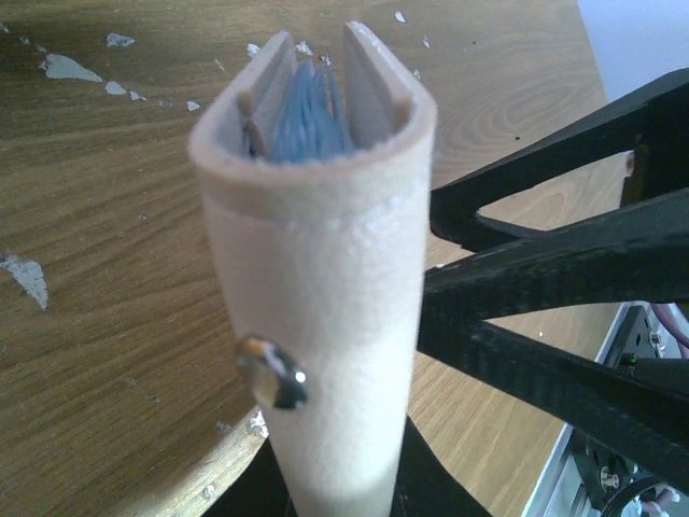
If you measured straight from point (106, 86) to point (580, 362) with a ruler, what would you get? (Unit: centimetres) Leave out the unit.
14.2
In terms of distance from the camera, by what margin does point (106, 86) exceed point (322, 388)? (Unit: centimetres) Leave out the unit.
7.4
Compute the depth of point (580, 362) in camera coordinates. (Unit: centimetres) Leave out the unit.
8.2
